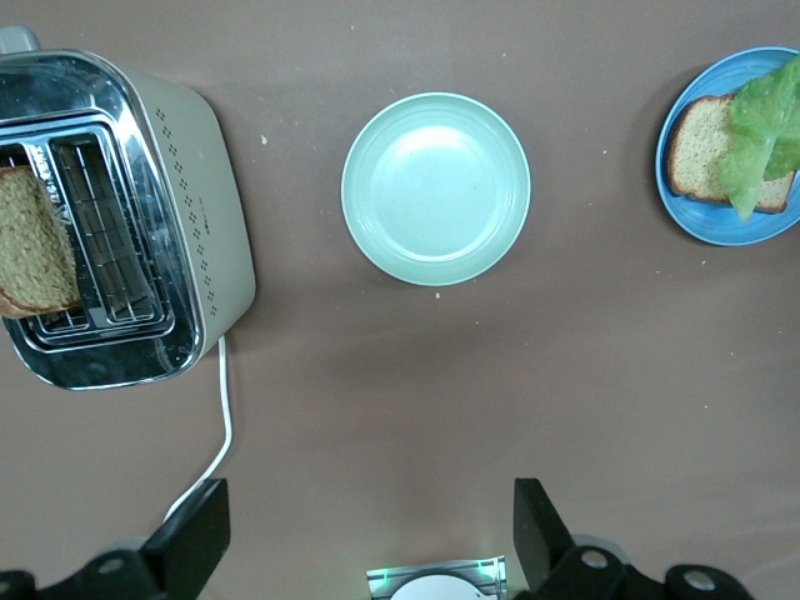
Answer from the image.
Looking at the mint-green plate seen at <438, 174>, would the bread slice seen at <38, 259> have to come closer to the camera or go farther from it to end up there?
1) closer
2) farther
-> 2)
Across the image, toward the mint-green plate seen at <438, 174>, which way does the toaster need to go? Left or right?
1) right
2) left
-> 1)
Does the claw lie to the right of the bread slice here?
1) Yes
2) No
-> 1)
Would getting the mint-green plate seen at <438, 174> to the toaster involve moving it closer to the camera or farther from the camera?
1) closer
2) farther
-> 1)
